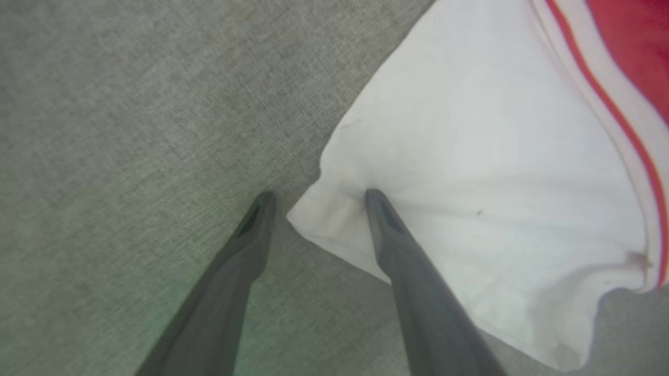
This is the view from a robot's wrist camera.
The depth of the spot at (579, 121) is 10 cm.
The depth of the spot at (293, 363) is 10 cm.
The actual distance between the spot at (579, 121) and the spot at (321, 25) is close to 10 cm.
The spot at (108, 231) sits 9 cm from the camera.
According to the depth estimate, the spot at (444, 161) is 9 cm from the camera.
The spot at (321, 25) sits 9 cm from the camera.
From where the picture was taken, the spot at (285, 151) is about 9 cm away.
